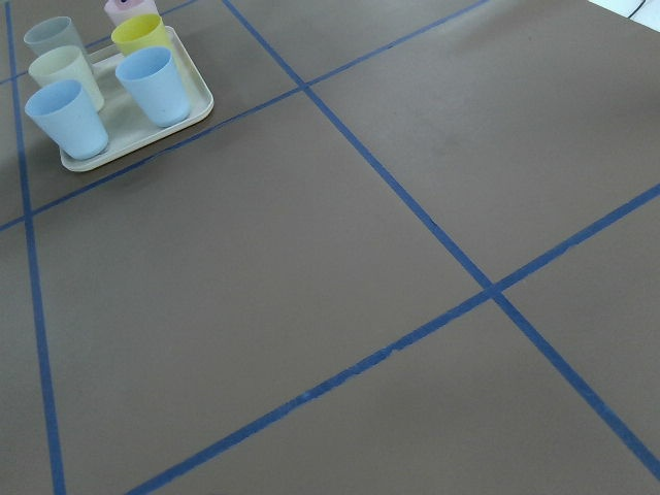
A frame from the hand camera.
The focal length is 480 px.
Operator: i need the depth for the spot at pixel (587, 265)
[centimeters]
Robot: Roughly 41.7 cm
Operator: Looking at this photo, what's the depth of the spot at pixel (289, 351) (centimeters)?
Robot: Roughly 42.2 cm
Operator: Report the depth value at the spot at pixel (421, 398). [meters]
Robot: Roughly 0.375 m
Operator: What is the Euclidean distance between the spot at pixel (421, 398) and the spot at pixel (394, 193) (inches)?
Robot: Roughly 8.8 in
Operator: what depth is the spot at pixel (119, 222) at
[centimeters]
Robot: Roughly 56.5 cm
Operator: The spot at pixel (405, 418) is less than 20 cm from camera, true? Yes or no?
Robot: No
